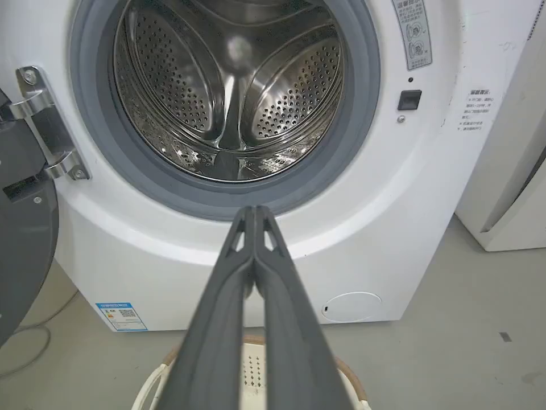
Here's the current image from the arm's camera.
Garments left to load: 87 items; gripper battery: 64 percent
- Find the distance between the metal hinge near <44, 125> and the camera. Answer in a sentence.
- I'd say 0.305 meters.
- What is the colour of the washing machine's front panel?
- The front panel of the washing machine is white.
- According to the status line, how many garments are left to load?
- 87 items
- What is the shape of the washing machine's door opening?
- Round
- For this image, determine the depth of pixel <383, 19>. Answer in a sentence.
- Pixel <383, 19> sits about 0.266 meters away.
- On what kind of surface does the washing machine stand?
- The washing machine stands on a plain, greyish floor.
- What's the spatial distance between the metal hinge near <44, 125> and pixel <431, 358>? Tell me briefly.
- Estimated: 0.751 meters.
